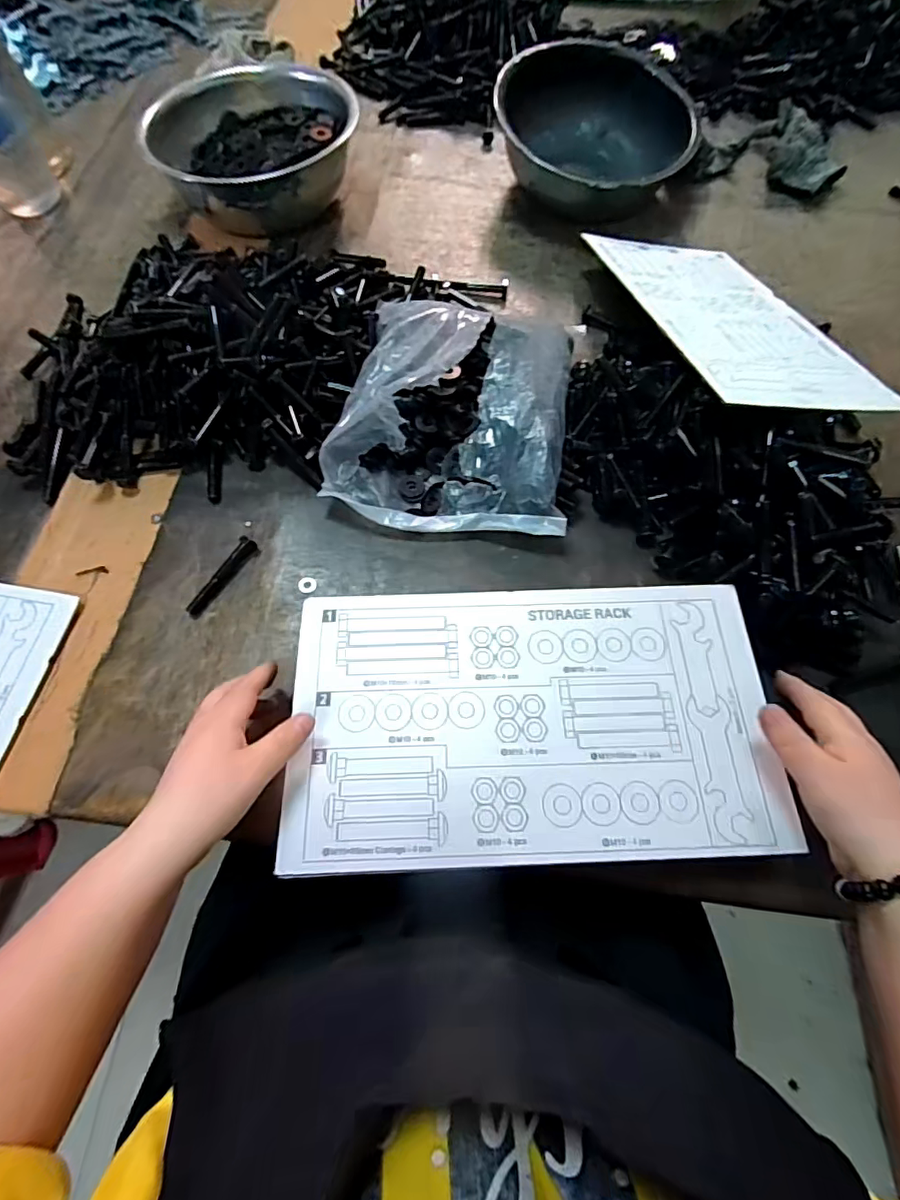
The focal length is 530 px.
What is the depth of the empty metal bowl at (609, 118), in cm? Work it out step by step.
Edge pixels: (495, 118), (699, 119)
Actual span ≈ 25.1 cm
Span in pixels = sqrt((699 - 495)^2 + (119 - 118)^2) = 204 px
Distance from the camera = focal length * actual span / span in pixels = 530 * 25.1 / 204 = 65.2 cm
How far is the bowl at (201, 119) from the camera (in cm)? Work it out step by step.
Edge pixels: (138, 130), (356, 130)
Actual span ≈ 26.1 cm
Span in pixels = 356 - 138 = 218 px
Distance from the camera = focal length * actual span / span in pixels = 530 * 26.1 / 218 = 63.5 cm
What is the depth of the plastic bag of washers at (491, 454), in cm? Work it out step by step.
Edge pixels: (320, 448), (562, 446)
Actual span ≈ 22.3 cm
Span in pixels = sqrt((562 - 320)^2 + (448 - 446)^2) = 242 px
Distance from the camera = focal length * actual span / span in pixels = 530 * 22.3 / 242 = 48.8 cm
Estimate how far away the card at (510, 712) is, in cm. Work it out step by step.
Edge pixels: (279, 815), (794, 795)
Actual span ≈ 36.2 cm
Span in pixels = sqrt((794 - 279)^2 + (815 - 795)^2) = 515 px
Distance from the camera = focal length * actual span / span in pixels = 530 * 36.2 / 515 = 37.3 cm
